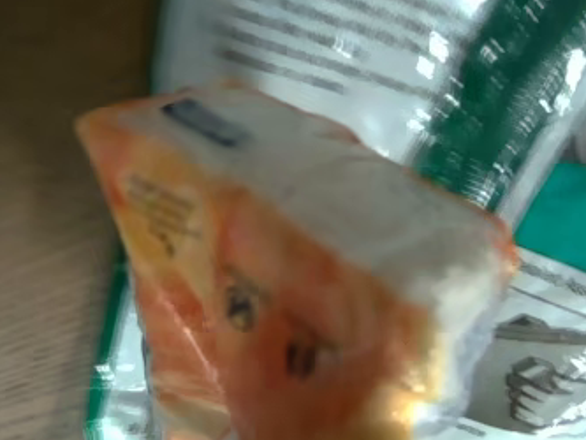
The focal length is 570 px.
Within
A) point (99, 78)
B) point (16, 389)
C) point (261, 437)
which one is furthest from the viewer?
point (16, 389)

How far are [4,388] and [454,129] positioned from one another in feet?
0.483

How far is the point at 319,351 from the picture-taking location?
0.200ft

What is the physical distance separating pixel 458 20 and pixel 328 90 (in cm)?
2.5

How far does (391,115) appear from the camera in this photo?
0.106 m

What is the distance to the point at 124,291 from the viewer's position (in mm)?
144

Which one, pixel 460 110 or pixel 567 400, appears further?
pixel 567 400

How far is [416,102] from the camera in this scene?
105mm

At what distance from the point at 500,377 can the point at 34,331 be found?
0.122m

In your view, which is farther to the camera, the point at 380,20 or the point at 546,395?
the point at 546,395

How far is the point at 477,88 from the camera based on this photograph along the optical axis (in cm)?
10.2

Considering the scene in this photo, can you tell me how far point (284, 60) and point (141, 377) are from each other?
9.3 cm

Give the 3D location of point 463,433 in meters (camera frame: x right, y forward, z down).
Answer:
(0.043, 0.138, 0.053)

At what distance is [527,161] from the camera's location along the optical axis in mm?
106

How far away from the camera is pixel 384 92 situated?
10.5cm

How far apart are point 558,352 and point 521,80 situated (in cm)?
6.2

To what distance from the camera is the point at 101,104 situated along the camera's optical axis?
4.73 inches

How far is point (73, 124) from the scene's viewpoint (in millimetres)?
123

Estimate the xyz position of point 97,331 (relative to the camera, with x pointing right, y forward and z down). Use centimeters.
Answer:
(-5.3, 15.5, 3.1)

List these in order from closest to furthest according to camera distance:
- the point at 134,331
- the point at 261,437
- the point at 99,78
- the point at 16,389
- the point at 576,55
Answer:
the point at 261,437 → the point at 576,55 → the point at 99,78 → the point at 134,331 → the point at 16,389

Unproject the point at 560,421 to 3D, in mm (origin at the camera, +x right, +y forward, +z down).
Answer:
(66, 137, 50)

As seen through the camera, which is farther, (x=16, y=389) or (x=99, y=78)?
(x=16, y=389)
